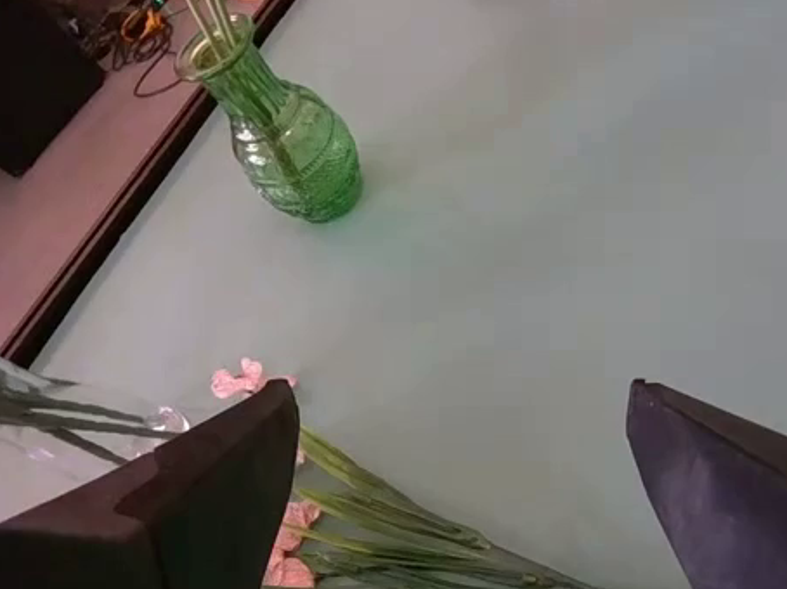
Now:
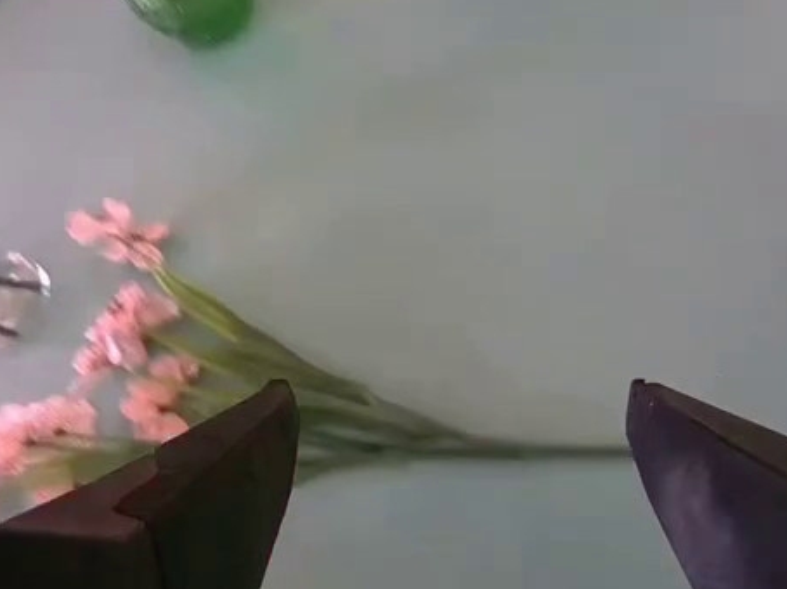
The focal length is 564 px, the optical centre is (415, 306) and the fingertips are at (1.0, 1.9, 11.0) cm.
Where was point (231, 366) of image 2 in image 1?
[348, 510]
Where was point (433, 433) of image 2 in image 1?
[550, 583]
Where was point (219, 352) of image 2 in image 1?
[336, 497]
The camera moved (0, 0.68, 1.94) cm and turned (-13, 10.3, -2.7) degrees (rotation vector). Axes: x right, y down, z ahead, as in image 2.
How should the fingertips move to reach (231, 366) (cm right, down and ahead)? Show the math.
Match in image 1: (348, 510)
Lens distortion: small, but the parallax is too slight for a reliable depth
Depth ≈ 27.2 cm
Right of the camera = (x - centre x) · depth / focal length = (231 - 415) · 27.2 / 564 = -8.9 cm
Down from the camera = (y - centre y) · depth / focal length = (366 - 306) · 27.2 / 564 = 2.9 cm
Offset = (right, down, depth) - fingertips = (-8.9, 2.9, 27.2) - (1.0, 1.9, 11.0) = (-9.9, 1.0, 16.2) cm
Between the fingers? no
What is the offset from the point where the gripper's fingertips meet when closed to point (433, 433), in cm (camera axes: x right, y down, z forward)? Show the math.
Match in image 1: (550, 583)
Lens distortion: small
With the camera's turn undone = (550, 583) rotated by (13, -10.3, 2.7) degrees = (431, 436)
Parallax in y = 436 - 433 = 3 px, too small to triangulate
Depth ≈ 25.3 cm
Right of the camera = (x - centre x) · depth / focal length = (433 - 415) · 25.3 / 564 = 0.8 cm
Down from the camera = (y - centre y) · depth / focal length = (433 - 306) · 25.3 / 564 = 5.7 cm
Offset = (right, down, depth) - fingertips = (0.8, 5.7, 25.3) - (1.0, 1.9, 11.0) = (-0.2, 3.8, 14.3) cm
Between the fingers? no
